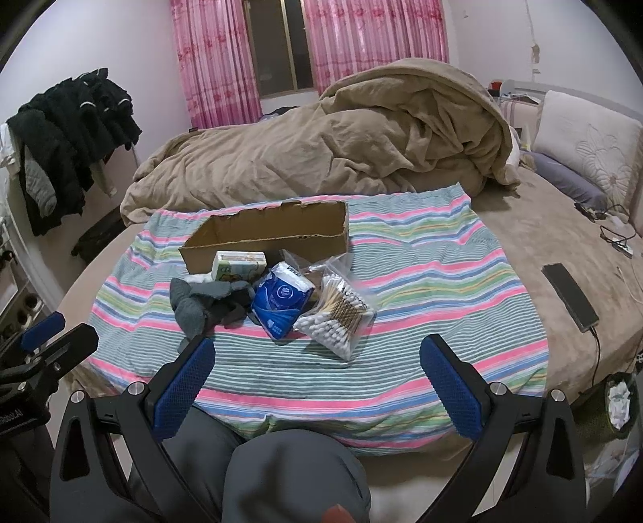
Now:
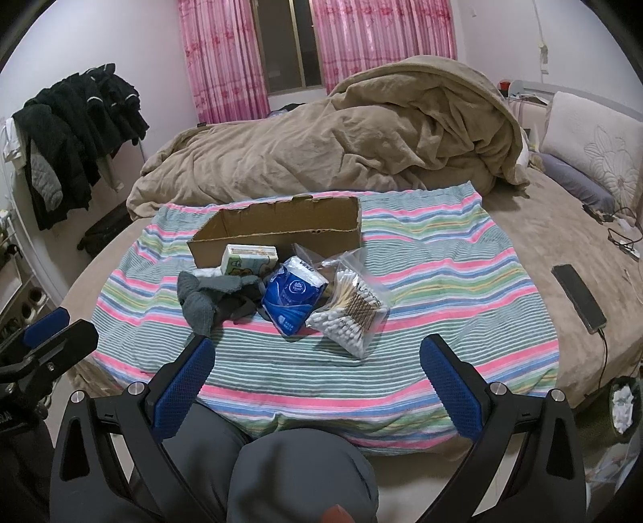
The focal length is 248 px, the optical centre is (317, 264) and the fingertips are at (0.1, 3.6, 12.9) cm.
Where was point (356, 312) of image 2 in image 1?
[342, 316]
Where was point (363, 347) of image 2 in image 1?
[350, 350]
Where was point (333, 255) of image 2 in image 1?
[320, 260]
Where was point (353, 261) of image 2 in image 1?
[339, 266]
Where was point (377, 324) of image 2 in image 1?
[363, 327]
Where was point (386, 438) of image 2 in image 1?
[374, 438]
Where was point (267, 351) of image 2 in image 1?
[257, 355]
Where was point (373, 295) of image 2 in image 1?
[359, 298]
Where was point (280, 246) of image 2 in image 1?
[268, 251]
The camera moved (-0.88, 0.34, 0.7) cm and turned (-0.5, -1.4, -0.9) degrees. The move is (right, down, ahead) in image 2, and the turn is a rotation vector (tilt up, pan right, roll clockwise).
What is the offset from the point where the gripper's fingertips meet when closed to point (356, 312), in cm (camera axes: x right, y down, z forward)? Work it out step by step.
Match in image 1: (342, 316)
Lens distortion: small
Corrected for the turn = (342, 316) rotated by (0.5, 1.4, 0.9) degrees = (347, 314)
Shift in x = 347 - 356 = -9 px, too small to triangulate
Depth by eye ≈ 25.0 cm
Right of the camera ≈ 4.0 cm
Down from the camera ≈ 5.0 cm
Offset = (right, down, depth) - fingertips = (4.0, 5.0, 25.0) - (0.1, 3.6, 12.9) = (3.9, 1.4, 12.1) cm
Would the fingertips close on that exact spot? no
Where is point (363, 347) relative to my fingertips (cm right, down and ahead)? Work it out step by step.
Match in image 1: (350, 350)
Lens distortion: small
Corrected for the turn = (350, 350) rotated by (0.5, 1.4, 0.9) degrees = (355, 348)
Shift in x = 355 - 363 = -8 px, too small to triangulate
Depth by eye ≈ 25.0 cm
Right of the camera ≈ 4.9 cm
Down from the camera ≈ 8.9 cm
Offset = (right, down, depth) - fingertips = (4.9, 8.9, 25.0) - (0.1, 3.6, 12.9) = (4.8, 5.3, 12.1) cm
Would the fingertips close on that exact spot? no
